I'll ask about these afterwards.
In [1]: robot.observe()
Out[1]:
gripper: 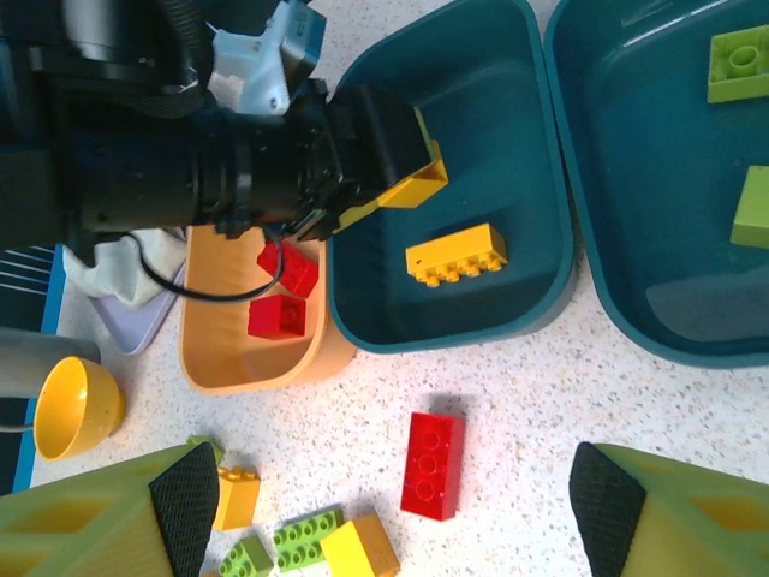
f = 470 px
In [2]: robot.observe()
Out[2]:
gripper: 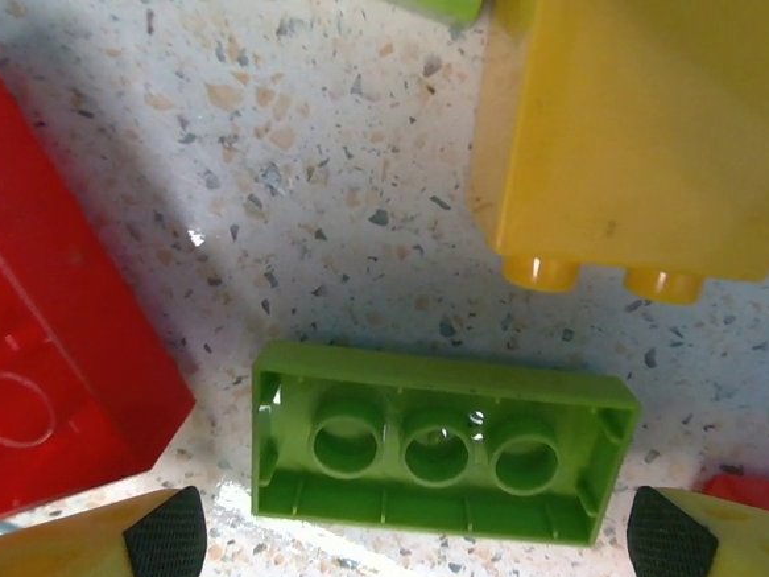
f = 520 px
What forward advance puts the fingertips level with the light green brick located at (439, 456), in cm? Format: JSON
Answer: {"value_cm": 0.6}
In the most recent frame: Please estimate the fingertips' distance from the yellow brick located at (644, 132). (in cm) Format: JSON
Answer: {"value_cm": 7.1}
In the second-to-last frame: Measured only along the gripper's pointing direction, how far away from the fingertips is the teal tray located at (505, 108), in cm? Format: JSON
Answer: {"value_cm": 31.8}
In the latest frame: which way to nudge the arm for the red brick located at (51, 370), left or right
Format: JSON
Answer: {"value": "left"}
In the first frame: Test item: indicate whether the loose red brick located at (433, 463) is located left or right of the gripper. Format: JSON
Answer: {"value": "right"}
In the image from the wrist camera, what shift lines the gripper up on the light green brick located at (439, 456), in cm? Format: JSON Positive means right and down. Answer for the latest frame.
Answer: {"right_cm": 0.4, "down_cm": -0.9}
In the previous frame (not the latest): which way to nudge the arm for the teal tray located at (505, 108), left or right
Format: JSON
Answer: {"value": "right"}
